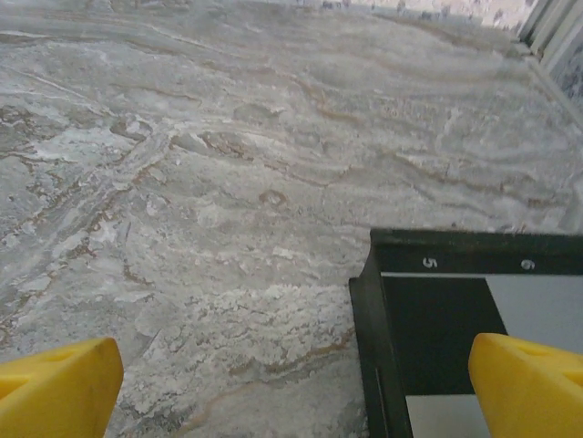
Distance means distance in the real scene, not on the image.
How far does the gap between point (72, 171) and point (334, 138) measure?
158mm

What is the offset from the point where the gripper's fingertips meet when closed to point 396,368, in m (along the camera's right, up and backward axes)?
(0.030, -0.009, -0.013)

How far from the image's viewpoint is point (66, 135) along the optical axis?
0.21 metres

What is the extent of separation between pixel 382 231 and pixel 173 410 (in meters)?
0.10

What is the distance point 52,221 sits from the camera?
0.18 m

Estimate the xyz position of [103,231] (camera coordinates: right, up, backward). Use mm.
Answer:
(-94, -6, -175)

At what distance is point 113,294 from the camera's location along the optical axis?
0.511ft

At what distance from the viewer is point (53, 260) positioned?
0.16m

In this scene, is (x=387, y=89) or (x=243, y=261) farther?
(x=387, y=89)

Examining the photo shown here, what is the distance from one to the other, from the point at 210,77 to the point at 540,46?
0.39m

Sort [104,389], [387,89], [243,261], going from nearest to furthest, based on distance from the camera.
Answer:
[104,389]
[243,261]
[387,89]

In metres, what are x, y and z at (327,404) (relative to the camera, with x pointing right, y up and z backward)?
(0.013, -0.071, -0.136)

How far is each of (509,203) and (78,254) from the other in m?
0.24

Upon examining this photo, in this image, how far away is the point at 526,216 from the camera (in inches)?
8.19

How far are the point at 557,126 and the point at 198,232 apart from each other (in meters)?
0.28

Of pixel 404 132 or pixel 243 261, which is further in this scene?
pixel 404 132

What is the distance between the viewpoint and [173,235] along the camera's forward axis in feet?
0.58

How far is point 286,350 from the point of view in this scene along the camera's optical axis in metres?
0.15

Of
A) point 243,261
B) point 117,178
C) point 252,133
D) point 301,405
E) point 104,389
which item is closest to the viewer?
point 104,389

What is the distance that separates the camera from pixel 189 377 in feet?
0.45

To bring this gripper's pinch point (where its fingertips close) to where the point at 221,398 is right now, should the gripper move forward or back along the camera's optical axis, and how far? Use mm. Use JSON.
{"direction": "forward", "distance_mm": 41}

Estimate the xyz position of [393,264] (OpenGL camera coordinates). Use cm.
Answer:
(3.7, -1.6, -13.0)

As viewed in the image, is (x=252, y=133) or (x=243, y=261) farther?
(x=252, y=133)

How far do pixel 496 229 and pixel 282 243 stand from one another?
0.12 meters

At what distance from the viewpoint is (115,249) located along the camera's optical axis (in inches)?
6.68

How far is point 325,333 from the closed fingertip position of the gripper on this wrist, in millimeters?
63

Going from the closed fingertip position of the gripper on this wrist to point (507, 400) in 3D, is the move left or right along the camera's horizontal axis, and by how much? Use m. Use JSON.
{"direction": "right", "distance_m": 0.047}
